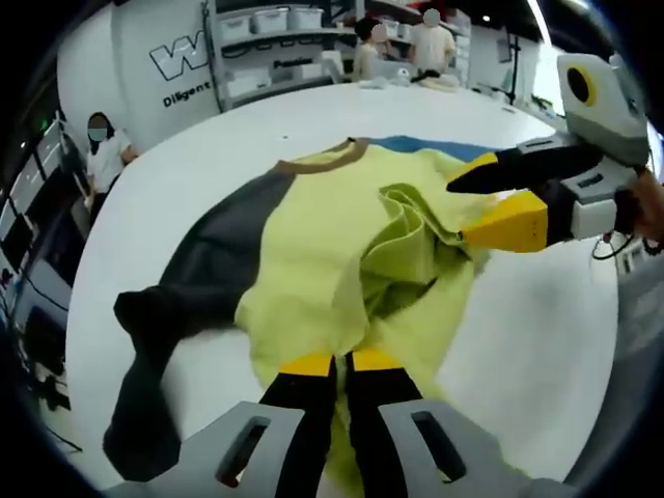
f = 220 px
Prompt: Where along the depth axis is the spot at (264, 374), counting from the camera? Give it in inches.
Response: approximately 4.4 inches

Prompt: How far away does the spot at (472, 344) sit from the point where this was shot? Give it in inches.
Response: approximately 4.6 inches

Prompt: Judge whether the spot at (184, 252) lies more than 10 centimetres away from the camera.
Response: yes

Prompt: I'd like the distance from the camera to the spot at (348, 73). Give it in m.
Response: approximately 1.881 metres

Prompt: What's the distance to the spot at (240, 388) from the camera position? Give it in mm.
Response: approximately 109 millimetres

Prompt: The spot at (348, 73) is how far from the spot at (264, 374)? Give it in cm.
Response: approximately 269.7 centimetres

